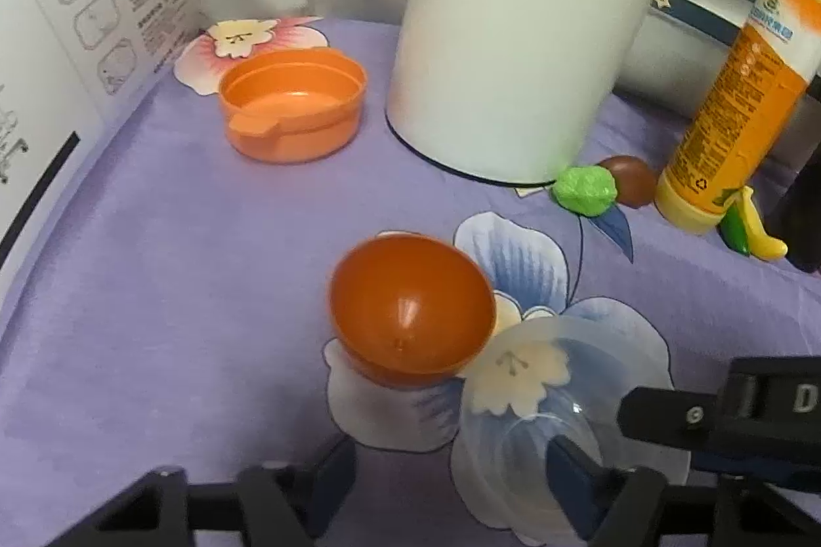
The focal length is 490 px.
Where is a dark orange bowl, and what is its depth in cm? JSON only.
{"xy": [413, 309], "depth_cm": 20.7}
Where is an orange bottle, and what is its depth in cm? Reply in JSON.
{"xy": [799, 12], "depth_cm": 17.1}
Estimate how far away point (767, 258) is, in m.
0.30
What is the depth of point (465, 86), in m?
0.25
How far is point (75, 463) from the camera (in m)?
0.15
